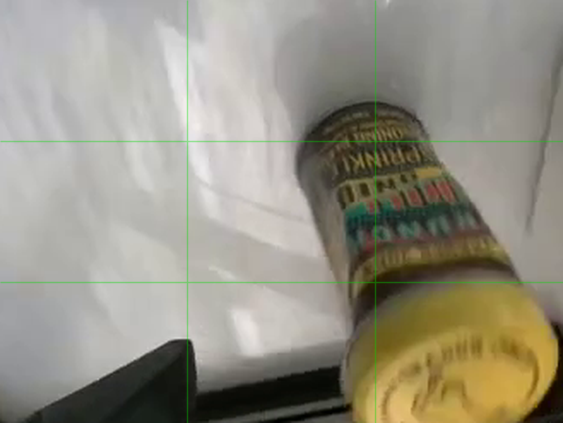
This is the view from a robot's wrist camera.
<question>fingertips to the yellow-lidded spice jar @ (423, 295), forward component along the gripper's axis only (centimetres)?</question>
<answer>1.6 centimetres</answer>
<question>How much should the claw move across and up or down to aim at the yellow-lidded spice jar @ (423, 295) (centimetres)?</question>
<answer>0.7 centimetres to the right and 0.9 centimetres up</answer>
